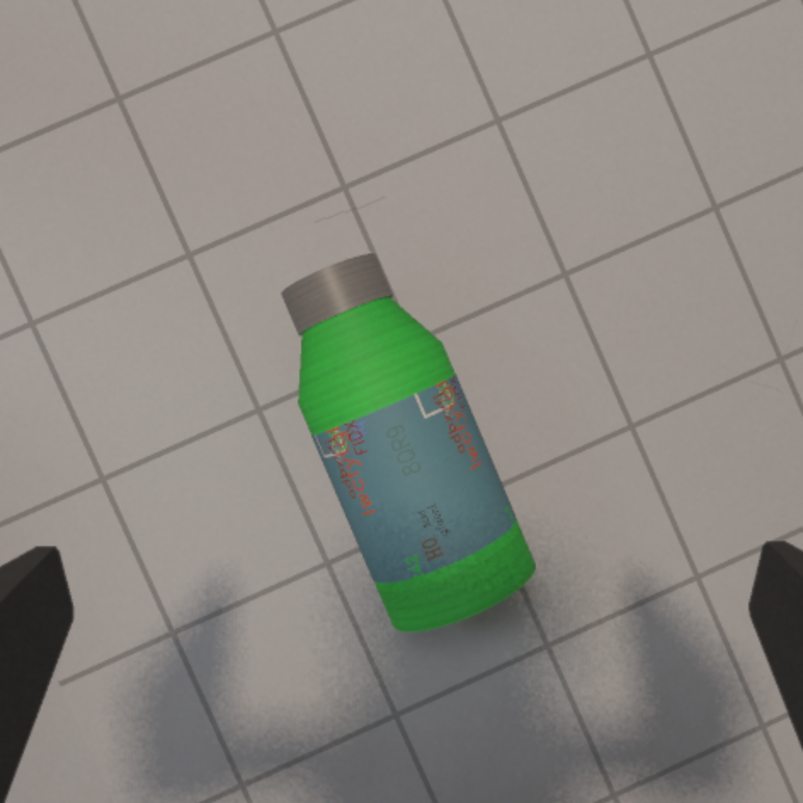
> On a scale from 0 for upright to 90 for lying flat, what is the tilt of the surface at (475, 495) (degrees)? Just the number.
54
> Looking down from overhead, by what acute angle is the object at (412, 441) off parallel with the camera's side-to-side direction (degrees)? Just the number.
67
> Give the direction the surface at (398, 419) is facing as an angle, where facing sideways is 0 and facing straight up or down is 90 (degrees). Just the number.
84
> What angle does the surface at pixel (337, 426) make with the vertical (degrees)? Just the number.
53
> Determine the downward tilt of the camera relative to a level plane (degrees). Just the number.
88
